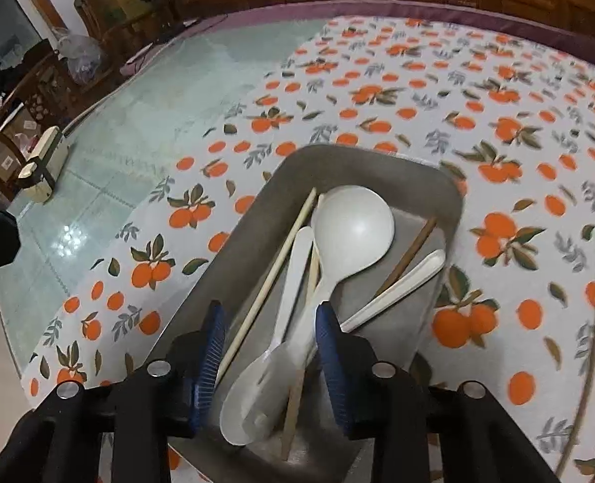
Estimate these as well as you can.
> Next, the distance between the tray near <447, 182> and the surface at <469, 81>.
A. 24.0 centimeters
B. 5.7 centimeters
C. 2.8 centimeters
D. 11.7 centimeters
A
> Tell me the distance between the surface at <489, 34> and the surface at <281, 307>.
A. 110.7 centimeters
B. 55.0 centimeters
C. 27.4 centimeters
B
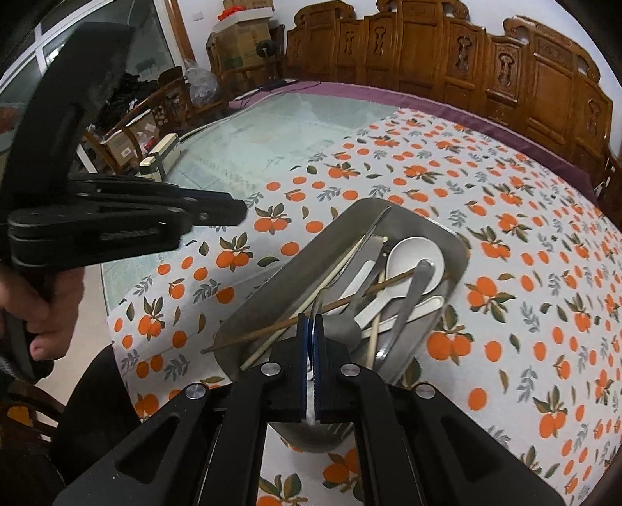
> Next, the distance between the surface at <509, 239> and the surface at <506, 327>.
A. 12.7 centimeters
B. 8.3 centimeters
A
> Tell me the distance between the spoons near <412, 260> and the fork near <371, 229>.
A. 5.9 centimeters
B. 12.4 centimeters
A
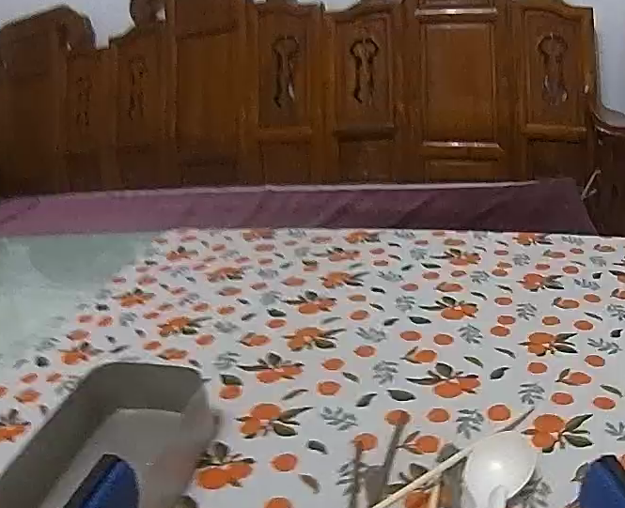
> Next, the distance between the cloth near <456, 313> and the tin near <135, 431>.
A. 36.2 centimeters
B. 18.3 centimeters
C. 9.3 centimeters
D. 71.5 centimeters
A
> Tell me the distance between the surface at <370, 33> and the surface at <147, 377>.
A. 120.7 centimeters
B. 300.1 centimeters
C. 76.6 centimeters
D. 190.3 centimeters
A
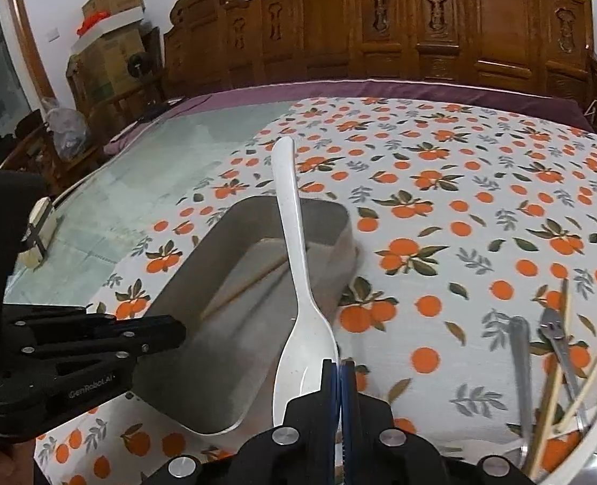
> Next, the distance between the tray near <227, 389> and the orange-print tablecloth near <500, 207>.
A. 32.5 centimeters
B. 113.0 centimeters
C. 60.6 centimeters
A
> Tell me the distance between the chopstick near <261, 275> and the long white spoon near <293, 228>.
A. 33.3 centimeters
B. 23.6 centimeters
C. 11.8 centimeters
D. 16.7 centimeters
D
